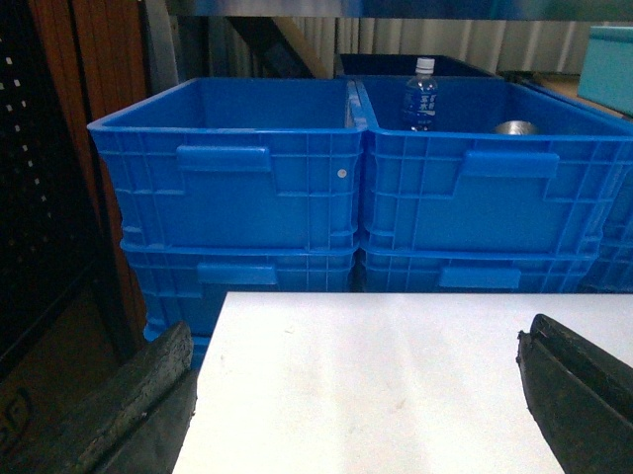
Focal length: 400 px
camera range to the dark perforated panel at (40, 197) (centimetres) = 78.6
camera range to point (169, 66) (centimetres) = 71.8
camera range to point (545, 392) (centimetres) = 9.1
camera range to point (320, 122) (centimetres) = 81.2
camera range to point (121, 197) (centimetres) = 48.3
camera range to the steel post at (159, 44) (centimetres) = 70.2
